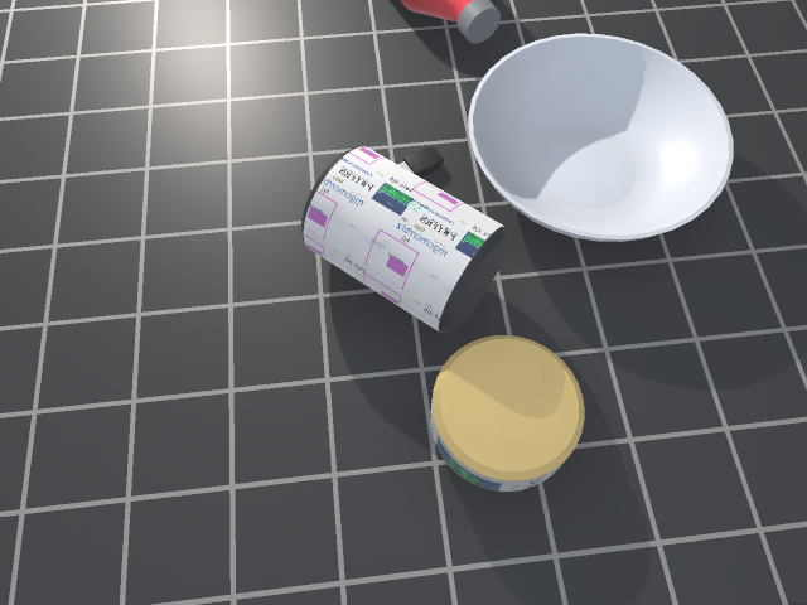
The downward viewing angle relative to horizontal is 63°.
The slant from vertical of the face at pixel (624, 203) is 85°.
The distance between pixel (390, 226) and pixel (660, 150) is 0.226 metres.
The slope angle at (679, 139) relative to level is 44°.
